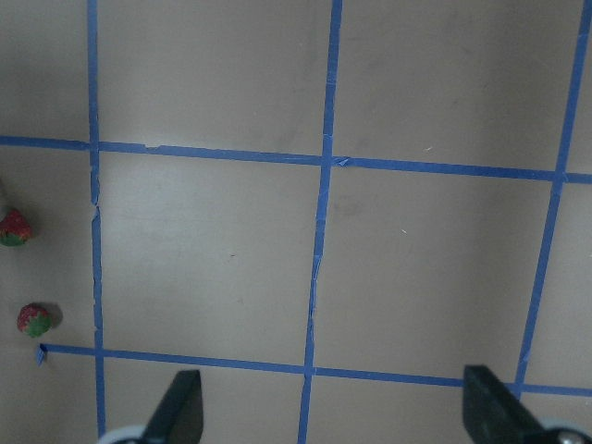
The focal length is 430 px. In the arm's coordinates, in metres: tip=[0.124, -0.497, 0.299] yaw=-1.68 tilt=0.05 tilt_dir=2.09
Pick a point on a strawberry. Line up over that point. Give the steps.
Strawberry: pixel (33, 321)
Where the gripper would land: (323, 239)
Error right in the picture ≈ -0.318 m
Error up in the picture ≈ -0.085 m
Picture right, in the arm's axes = (cos(yaw), sin(yaw)) = (cos(-1.68), sin(-1.68)) = (-0.109, -0.994)
Picture up, in the arm's axes = (-sin(yaw), cos(yaw)) = (0.994, -0.109)
Move = error right × picture right + error up × picture up = -0.318 × (-0.109, -0.994) + (-0.085) × (0.994, -0.109) = (-0.050, 0.325) m
Target = tip + move = (0.124, -0.497) + (-0.050, 0.325) = (0.074, -0.172) m
Distance to move = √((-0.050)² + 0.325²) = 0.329 m
Lined up before the move (within 0.02 m)? 0.329 ≥ 0.02, so no
